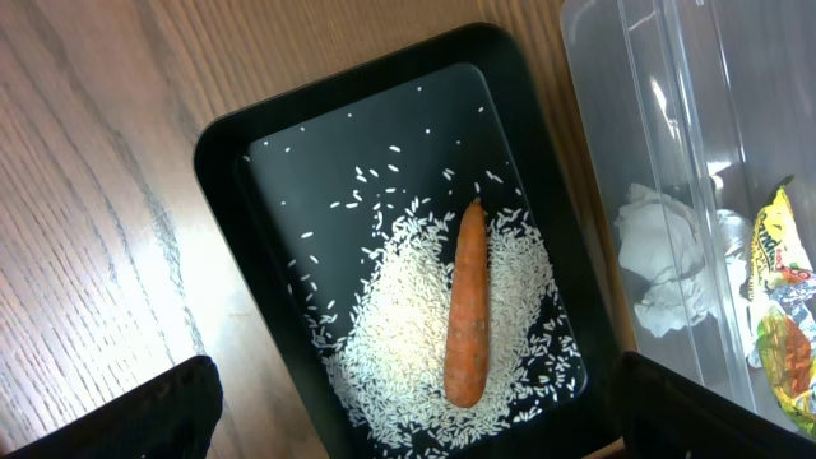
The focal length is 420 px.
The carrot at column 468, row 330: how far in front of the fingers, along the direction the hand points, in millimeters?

~132 millimeters

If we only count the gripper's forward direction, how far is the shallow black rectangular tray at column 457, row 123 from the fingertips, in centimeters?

~19.8 centimeters

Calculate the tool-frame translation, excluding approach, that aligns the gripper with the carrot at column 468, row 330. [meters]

Right 0.036 meters and down 0.096 meters

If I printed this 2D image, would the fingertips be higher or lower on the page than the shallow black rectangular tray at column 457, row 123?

Lower

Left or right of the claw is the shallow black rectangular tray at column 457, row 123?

Right

